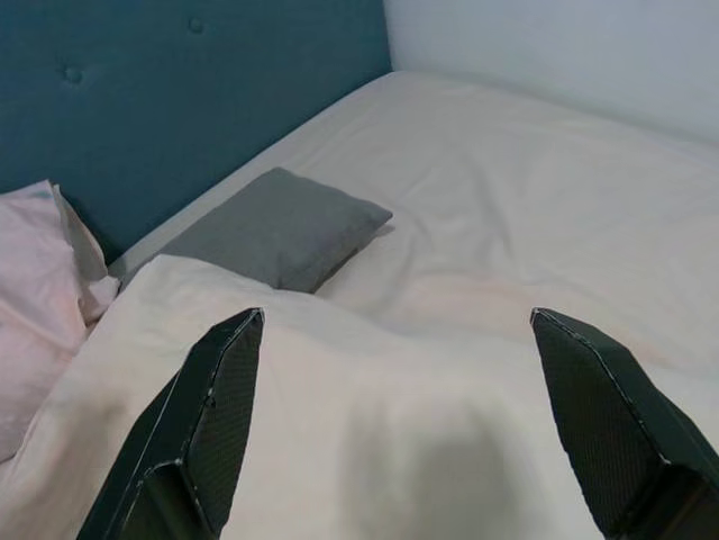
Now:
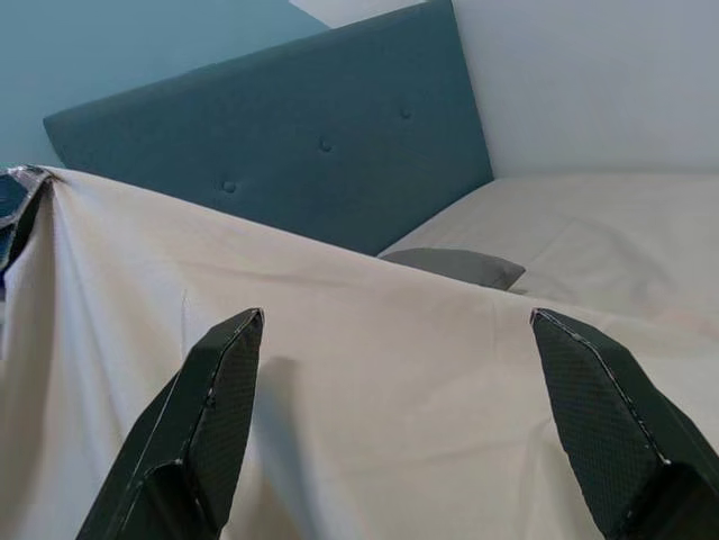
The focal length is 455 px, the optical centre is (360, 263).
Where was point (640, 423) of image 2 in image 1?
on the gripper
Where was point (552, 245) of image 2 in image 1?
[426, 177]
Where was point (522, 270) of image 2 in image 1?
[390, 215]
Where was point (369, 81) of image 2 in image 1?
out of view
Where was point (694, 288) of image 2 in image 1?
[527, 255]
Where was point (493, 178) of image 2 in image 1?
[391, 68]
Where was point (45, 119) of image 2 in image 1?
out of view
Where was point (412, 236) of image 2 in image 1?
[297, 137]
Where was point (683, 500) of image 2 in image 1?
on the gripper
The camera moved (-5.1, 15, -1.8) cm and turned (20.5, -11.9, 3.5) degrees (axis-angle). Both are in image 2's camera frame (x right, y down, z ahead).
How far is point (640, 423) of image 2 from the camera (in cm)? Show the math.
In image 1: it moves with the camera, so can't triangulate
Depth by eye: about 7.2 cm
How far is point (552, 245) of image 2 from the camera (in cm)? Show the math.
In image 1: (426, 177)
Lens distortion: small
With the camera's turn undone = (426, 177) rotated by (-20.5, 11.9, -3.5) degrees = (527, 335)
Disparity in y = 335 - 245 = 90 px
Pixels from centre = 335 - 263 = 72 px
Depth = (focal length * move down - pixels from centre * move ahead) / disparity = (455 * 15 - 72 * (-1.8)) / 90 = (6825 - (-129.6)) / 90 = 6954.6 / 90 = 77.3 cm
